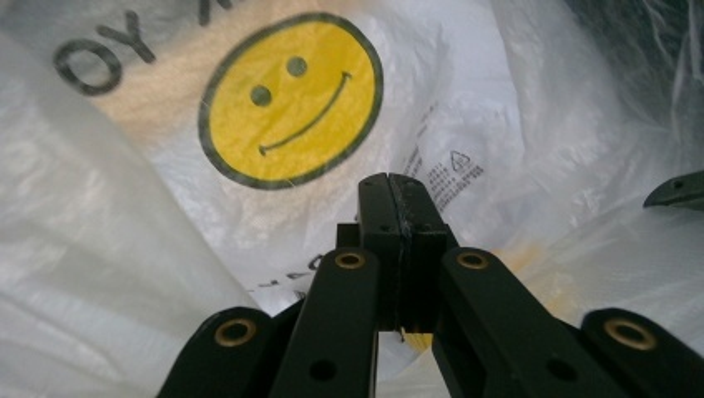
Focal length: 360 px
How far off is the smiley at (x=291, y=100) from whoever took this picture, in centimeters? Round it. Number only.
22
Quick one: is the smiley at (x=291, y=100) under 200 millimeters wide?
yep
